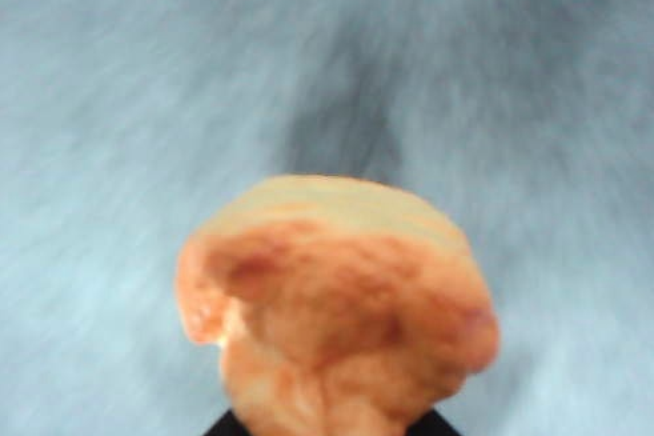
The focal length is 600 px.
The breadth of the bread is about 4.2 centimetres.
